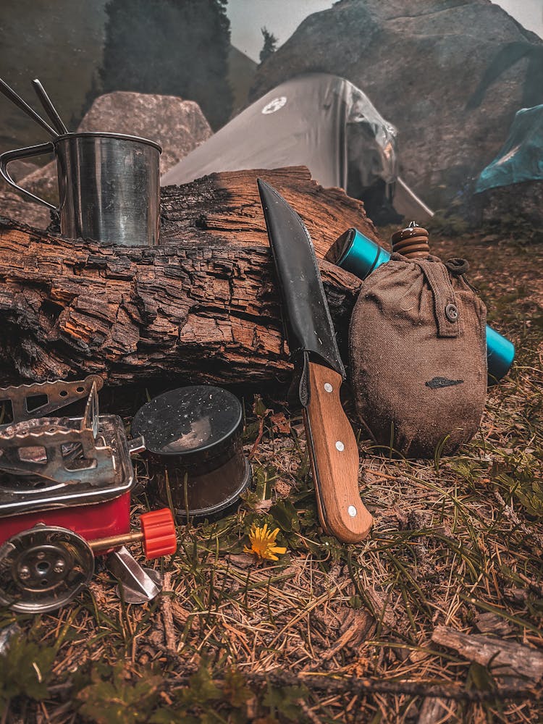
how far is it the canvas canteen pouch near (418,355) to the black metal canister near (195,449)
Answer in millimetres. The distance is about 225mm.
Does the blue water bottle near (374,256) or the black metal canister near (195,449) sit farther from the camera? I'd go with the blue water bottle.
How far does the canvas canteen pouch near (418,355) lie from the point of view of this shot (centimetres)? Approximately 49.0cm.
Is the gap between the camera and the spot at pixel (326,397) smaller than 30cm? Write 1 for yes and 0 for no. 0
